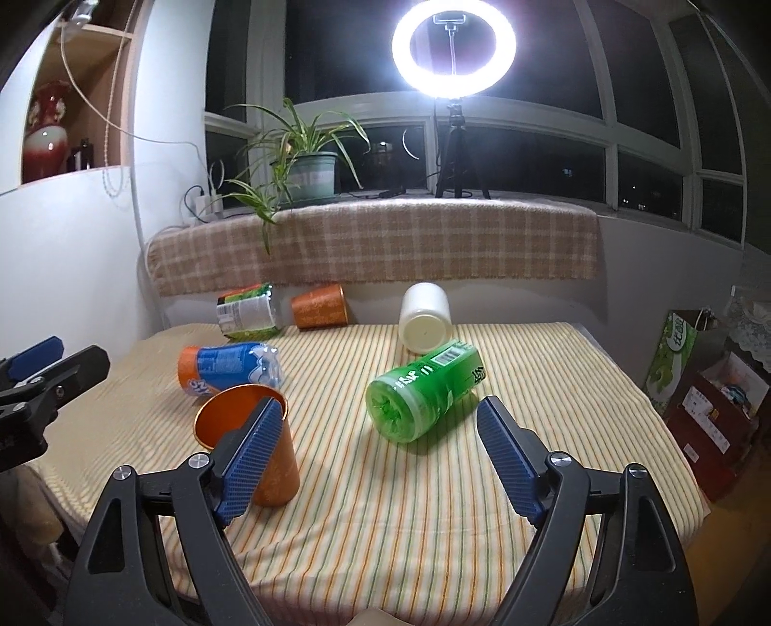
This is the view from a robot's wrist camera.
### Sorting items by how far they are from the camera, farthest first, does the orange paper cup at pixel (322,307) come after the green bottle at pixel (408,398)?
No.

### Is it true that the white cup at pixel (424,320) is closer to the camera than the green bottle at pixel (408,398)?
No.

